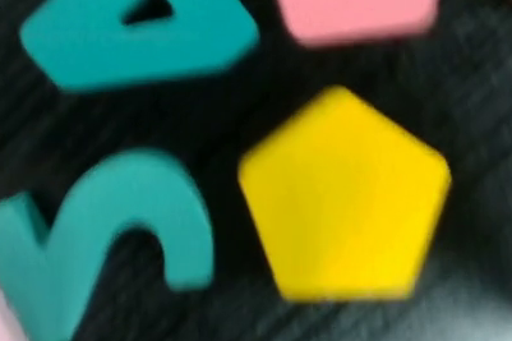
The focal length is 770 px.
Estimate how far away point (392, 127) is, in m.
0.129
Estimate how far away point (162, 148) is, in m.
0.131
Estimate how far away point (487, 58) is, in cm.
12.8
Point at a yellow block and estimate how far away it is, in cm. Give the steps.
Pixel: (344, 190)
Endpoints: (253, 150), (421, 266)
Size in pixels = sqrt((421 - 253)**2 + (266 - 150)**2) = 204 px
Actual size ~ 3.5 cm
Distance from the camera = focal length * actual size / size in pixels = 770 * 3.5 / 204 = 13.2 cm
